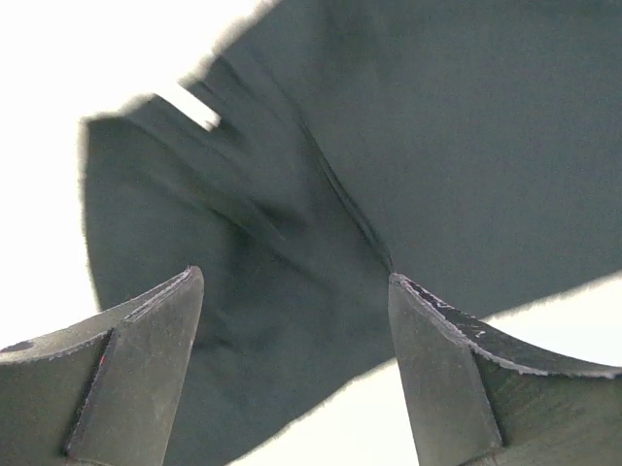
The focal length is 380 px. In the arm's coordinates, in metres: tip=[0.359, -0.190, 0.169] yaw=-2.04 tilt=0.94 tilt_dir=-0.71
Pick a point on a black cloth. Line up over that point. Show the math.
Black cloth: at (431, 141)
Going straight down, the gripper lands at: (244, 261)
Gap right in the picture ≈ 0.166 m
Gap up in the picture ≈ 0.108 m
Picture right, in the arm's axes = (cos(yaw), sin(yaw)) = (cos(-2.04), sin(-2.04)) = (-0.452, -0.892)
Picture up, in the arm's axes = (-sin(yaw), cos(yaw)) = (0.892, -0.452)
Move = gap right × picture right + gap up × picture up = 0.166 × (-0.452, -0.892) + 0.108 × (0.892, -0.452) = (0.021, -0.197) m
Target = tip + move = (0.359, -0.190) + (0.021, -0.197) = (0.380, -0.387) m
Distance to move = √(0.021² + (-0.197)²) = 0.198 m
Lined up before moving (within 0.02 m)? 0.198 ≥ 0.02, so no
